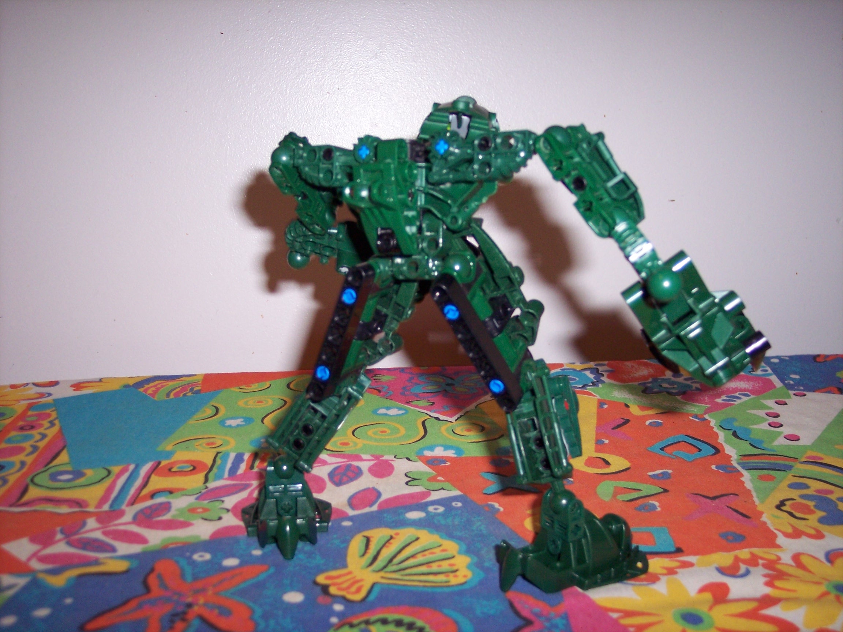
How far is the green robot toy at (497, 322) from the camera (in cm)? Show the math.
Endpoints: (288, 136), (644, 570)
True span: about 21.4 cm
Span in the image = sqrt((644 - 288)^2 + (570 - 136)^2) = 561 px
Focal length: about 950 px
Depth = focal length * true span / span in the image = 950 * 21.4 / 561 = 36.2 cm
